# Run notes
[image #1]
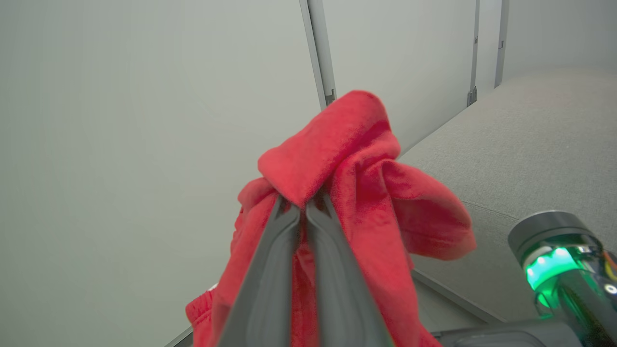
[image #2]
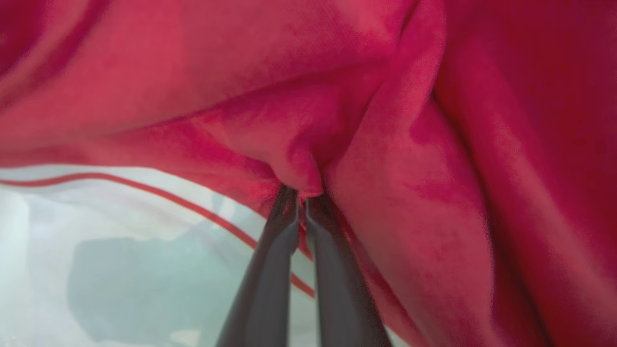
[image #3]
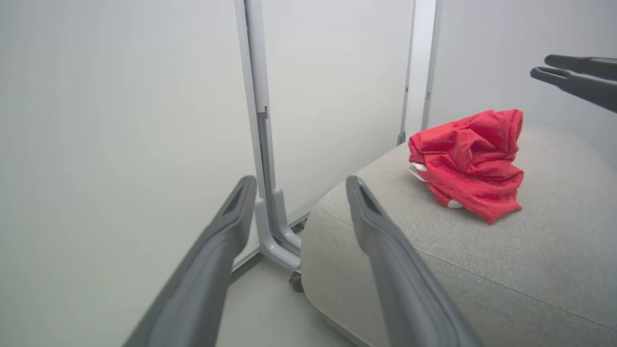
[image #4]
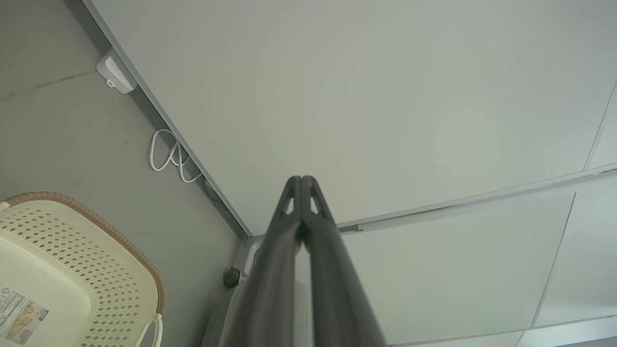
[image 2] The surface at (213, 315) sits 12 centimeters from the camera.
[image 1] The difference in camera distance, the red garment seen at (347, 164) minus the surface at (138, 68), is -33 centimeters.
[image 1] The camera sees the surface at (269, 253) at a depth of 7 centimeters.
